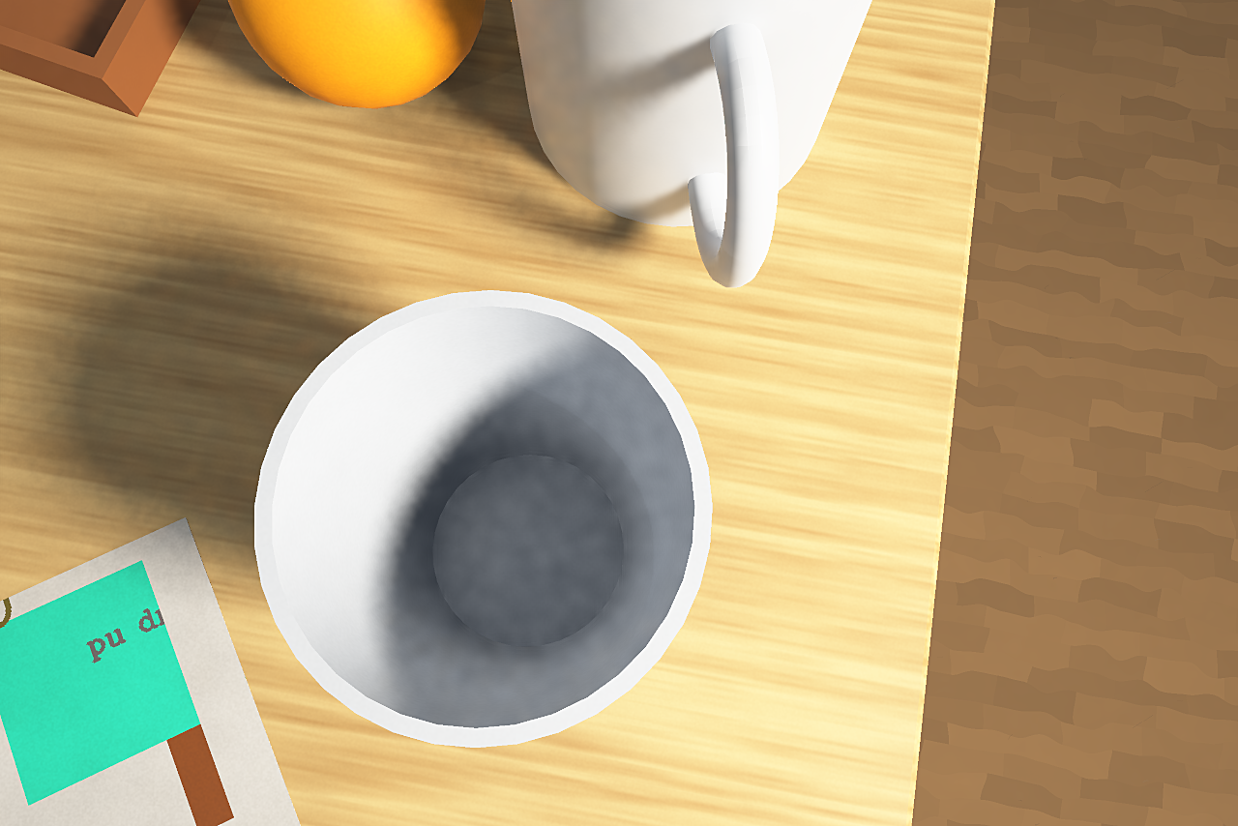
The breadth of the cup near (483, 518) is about 7.7 cm.
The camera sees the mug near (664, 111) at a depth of 20.7 cm.
